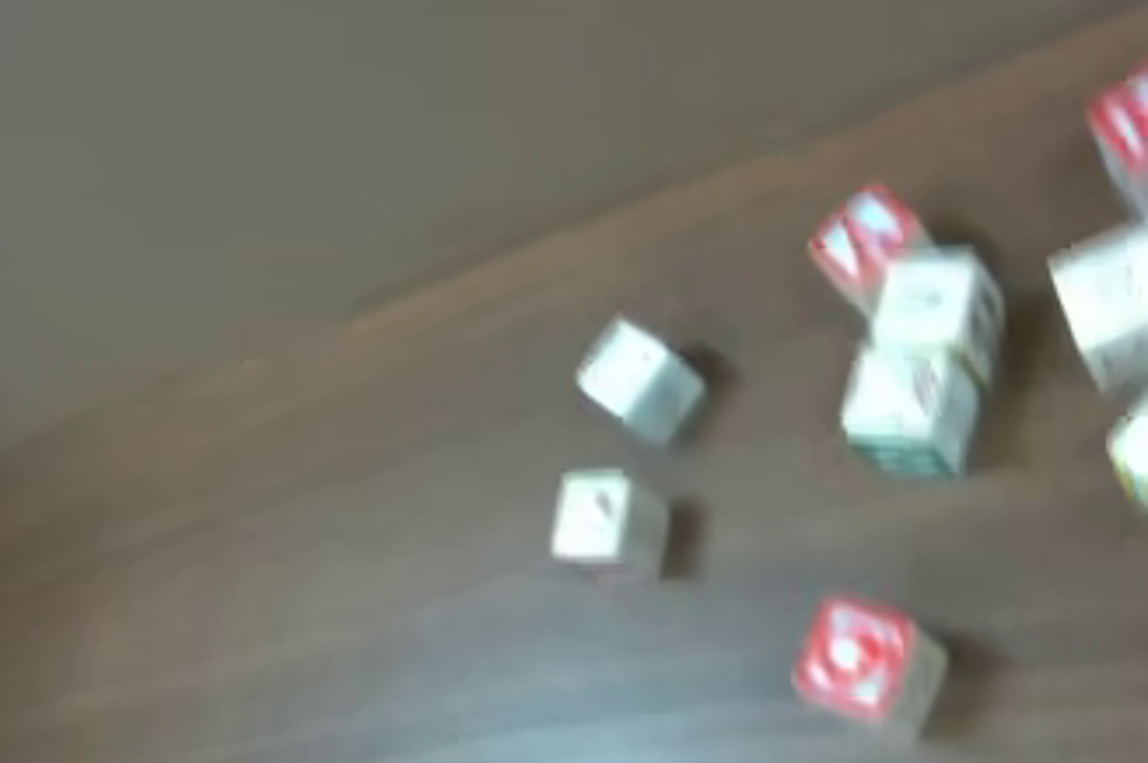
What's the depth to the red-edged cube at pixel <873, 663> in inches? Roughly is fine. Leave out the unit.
13
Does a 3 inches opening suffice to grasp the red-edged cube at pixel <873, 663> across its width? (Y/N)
Y
